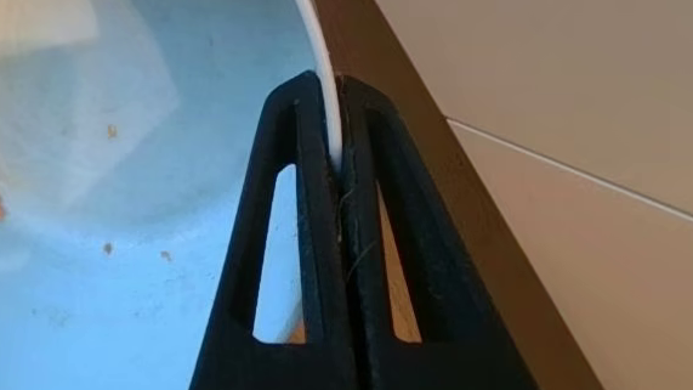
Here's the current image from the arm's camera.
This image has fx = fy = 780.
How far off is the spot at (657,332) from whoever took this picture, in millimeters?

Approximately 556 millimeters.

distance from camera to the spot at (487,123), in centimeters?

Its depth is about 51.1 centimeters.

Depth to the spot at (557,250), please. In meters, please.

Approximately 0.588 meters.

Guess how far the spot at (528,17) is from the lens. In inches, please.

14.8 inches or so.

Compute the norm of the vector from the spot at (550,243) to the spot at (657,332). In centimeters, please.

That's roughly 8.9 centimeters.

